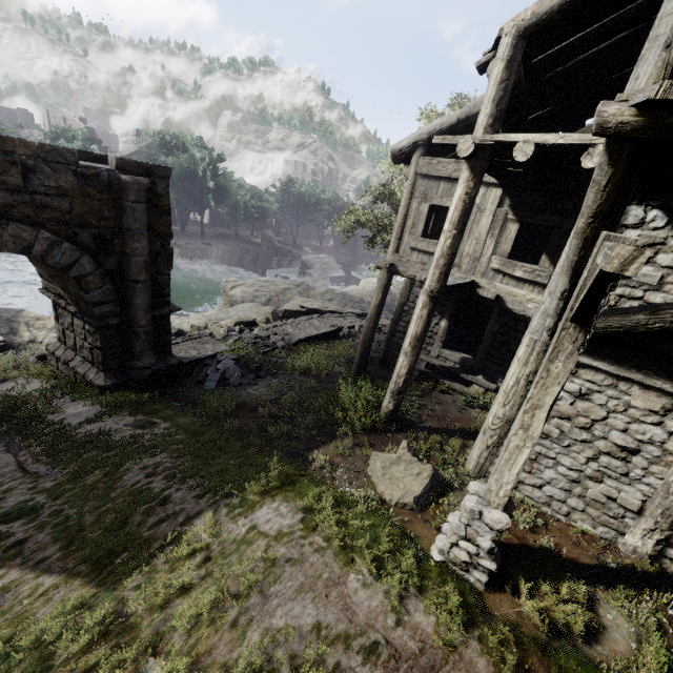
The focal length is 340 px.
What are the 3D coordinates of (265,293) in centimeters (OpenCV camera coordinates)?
(-502, -301, 2378)

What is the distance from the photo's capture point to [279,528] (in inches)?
196

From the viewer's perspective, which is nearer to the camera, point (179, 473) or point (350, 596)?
point (350, 596)

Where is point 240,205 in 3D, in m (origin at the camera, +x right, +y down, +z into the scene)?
(-15.03, -20.45, 52.56)

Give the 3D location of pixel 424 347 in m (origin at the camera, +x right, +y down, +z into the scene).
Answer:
(3.26, 0.41, 12.51)

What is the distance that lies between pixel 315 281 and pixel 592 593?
44315 mm

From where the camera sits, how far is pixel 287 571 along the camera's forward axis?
14.4ft

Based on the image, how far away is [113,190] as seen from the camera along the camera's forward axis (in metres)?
7.65

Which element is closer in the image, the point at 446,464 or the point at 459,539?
the point at 459,539

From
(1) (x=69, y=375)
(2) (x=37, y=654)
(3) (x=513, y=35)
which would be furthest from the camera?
(1) (x=69, y=375)

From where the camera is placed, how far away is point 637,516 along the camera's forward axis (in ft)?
17.8

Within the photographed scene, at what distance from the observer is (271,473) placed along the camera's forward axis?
6.10 metres

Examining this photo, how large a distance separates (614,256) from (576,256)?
8.31 ft

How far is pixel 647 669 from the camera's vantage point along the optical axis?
3.88m

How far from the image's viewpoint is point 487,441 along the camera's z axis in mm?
6656

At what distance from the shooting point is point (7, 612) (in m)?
3.67

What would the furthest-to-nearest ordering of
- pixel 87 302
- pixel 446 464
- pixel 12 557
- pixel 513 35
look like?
pixel 87 302 > pixel 446 464 > pixel 513 35 > pixel 12 557

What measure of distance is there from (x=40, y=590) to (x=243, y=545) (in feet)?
7.50

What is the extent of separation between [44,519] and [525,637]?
658cm

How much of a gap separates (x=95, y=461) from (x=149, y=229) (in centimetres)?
561

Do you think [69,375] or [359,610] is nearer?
[359,610]

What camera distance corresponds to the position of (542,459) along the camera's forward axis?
6.14 m

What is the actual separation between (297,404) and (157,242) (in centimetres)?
571
